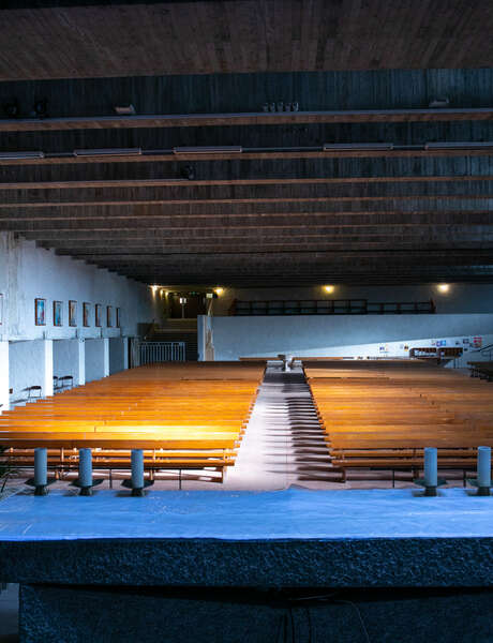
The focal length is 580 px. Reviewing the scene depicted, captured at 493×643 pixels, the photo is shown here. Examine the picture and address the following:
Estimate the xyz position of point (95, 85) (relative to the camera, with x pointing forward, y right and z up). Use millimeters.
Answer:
(6562, -1707, 2680)

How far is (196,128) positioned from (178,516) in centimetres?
686

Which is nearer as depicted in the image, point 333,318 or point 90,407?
point 90,407

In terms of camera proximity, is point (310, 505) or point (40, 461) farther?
point (40, 461)

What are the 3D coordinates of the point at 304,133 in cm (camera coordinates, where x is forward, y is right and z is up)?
(759, 77, 247)

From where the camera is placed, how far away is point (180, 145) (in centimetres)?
779

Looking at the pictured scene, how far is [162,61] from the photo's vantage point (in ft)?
16.3

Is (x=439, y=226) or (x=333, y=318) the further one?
(x=333, y=318)

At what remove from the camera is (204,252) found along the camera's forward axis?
17.2 metres

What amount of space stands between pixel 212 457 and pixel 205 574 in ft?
18.7

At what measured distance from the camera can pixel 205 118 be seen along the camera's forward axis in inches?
254

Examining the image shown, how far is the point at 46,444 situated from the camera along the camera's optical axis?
732cm

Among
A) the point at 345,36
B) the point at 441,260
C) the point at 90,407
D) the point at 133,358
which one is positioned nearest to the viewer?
the point at 345,36

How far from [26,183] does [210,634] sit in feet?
28.3

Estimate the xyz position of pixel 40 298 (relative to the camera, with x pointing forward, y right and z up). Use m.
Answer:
(15.00, -5.35, 0.60)

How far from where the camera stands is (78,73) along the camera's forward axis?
17.0ft

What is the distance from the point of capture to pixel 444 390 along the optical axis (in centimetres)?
1241

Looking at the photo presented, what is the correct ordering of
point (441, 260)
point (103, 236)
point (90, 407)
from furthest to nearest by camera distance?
point (441, 260) > point (103, 236) > point (90, 407)

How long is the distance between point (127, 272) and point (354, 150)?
52.8 feet

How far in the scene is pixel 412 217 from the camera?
12.5 m

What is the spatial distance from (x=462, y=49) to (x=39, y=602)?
16.3 ft

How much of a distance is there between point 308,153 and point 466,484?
14.8ft

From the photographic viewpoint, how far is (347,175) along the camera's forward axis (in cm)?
867
